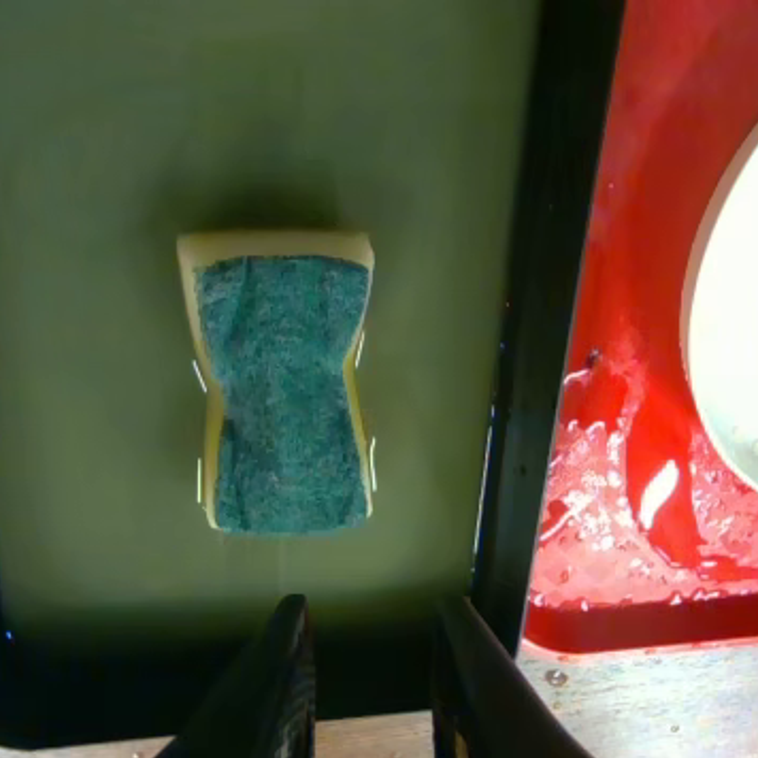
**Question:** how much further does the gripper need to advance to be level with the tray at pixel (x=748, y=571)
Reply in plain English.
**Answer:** About 16.4cm, forward only.

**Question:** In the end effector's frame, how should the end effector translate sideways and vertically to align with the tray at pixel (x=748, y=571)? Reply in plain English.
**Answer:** It's 16.2cm right and 13.4cm down in the gripper's frame.

